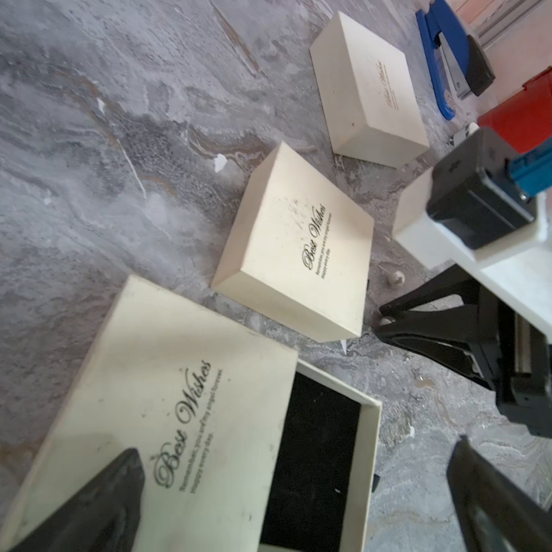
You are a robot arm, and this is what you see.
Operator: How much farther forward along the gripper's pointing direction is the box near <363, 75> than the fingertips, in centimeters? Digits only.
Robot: 21.2
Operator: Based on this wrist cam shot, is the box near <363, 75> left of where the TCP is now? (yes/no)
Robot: No.
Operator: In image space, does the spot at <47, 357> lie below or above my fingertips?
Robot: Above.
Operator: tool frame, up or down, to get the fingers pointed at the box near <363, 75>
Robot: up
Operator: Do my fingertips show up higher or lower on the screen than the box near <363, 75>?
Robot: Lower.
